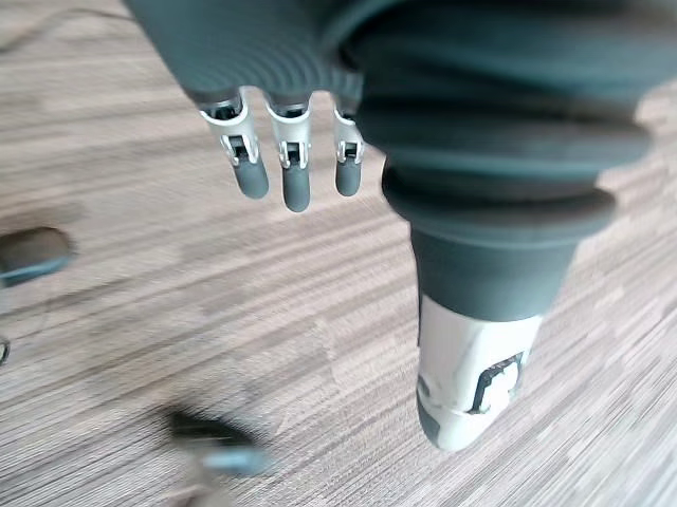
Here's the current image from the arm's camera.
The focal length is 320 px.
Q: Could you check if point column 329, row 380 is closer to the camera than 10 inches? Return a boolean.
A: false
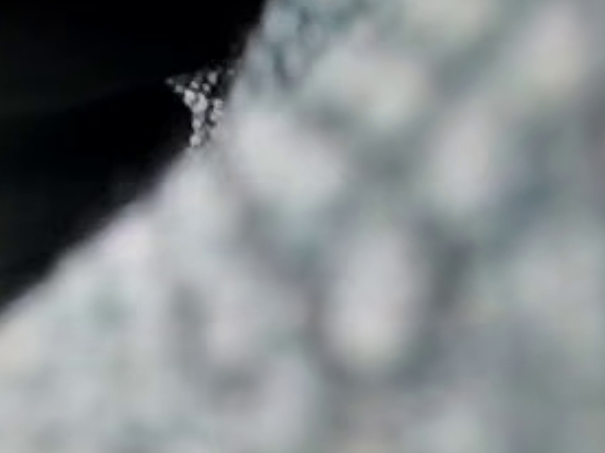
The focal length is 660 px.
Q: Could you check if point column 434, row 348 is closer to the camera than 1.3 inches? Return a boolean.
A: false
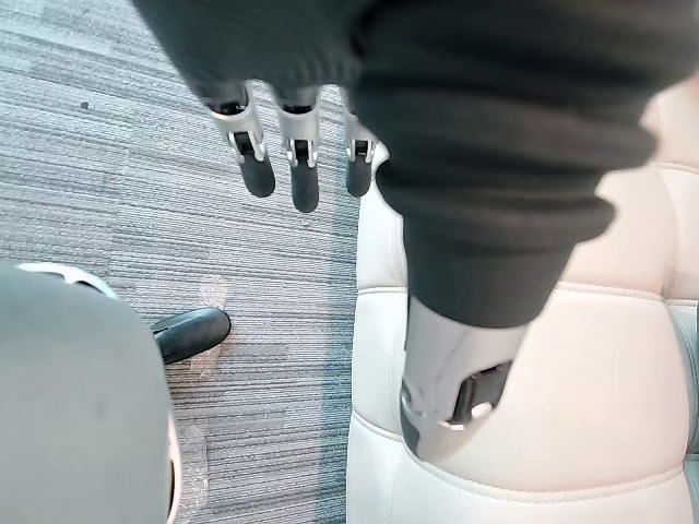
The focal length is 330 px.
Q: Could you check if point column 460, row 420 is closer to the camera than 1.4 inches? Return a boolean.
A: false
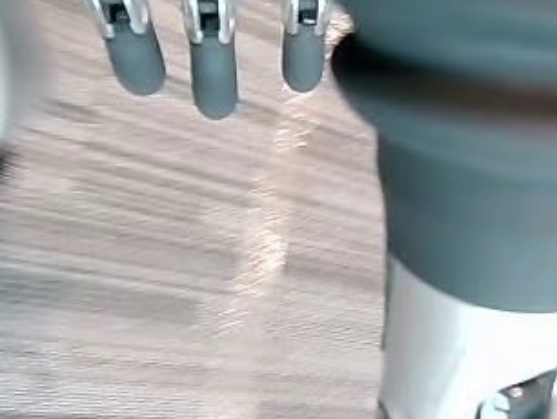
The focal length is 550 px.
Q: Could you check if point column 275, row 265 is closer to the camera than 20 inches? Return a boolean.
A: false
